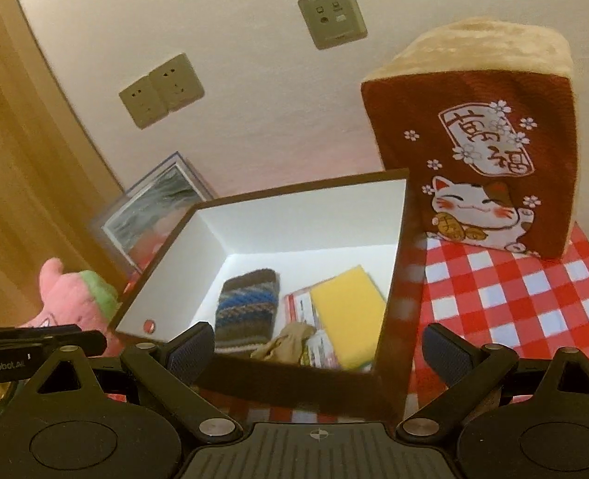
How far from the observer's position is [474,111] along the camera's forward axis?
11.09 inches

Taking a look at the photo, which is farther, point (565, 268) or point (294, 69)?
point (294, 69)

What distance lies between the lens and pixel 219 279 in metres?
0.57

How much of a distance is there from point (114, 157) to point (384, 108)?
1.991ft

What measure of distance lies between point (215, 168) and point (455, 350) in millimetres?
642

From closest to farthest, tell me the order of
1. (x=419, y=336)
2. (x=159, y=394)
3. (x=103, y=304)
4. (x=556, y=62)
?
(x=159, y=394) → (x=556, y=62) → (x=419, y=336) → (x=103, y=304)

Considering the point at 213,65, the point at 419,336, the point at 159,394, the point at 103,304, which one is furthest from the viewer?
the point at 213,65

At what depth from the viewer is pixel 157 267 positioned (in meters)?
0.47

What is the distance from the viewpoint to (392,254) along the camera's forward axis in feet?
1.48

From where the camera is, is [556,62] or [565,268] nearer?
[556,62]

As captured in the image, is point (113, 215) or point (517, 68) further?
point (113, 215)

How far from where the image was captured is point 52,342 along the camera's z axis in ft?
0.62

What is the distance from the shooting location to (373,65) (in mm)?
500

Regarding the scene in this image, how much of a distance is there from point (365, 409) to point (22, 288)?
56.9cm

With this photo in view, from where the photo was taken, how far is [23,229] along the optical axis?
483 mm

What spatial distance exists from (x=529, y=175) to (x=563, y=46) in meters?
0.16

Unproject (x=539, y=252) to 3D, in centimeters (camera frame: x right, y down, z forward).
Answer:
(28.4, 1.5, 33.2)

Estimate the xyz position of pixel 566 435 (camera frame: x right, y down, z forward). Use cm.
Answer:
(5.0, 3.7, 4.2)

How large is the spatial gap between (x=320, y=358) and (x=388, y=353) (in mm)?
141

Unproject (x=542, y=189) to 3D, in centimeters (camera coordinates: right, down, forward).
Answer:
(24.7, -5.1, 28.2)

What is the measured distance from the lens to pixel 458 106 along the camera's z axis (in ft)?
0.95

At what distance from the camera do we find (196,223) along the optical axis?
0.55 meters

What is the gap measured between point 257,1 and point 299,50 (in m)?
0.11
